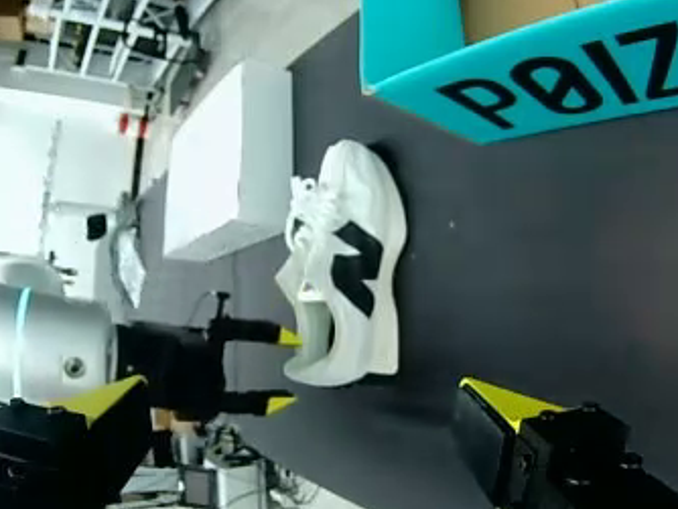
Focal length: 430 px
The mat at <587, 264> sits 0.32 metres from the camera.
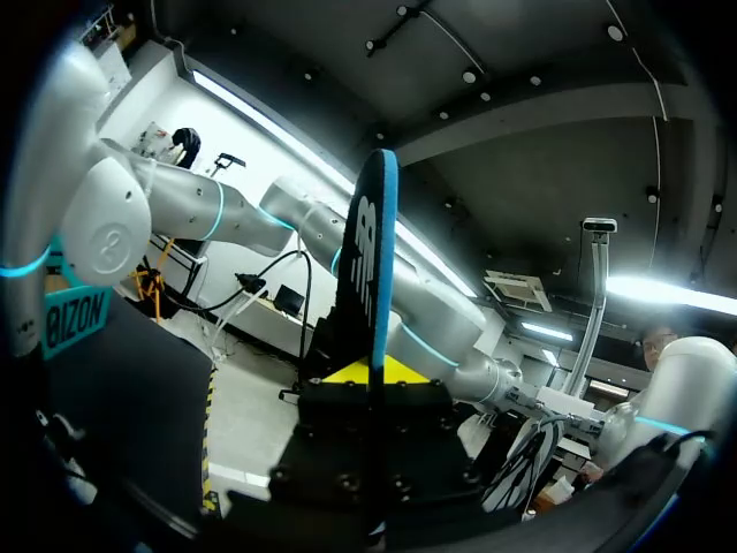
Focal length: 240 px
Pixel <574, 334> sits 3.45 metres from the camera.
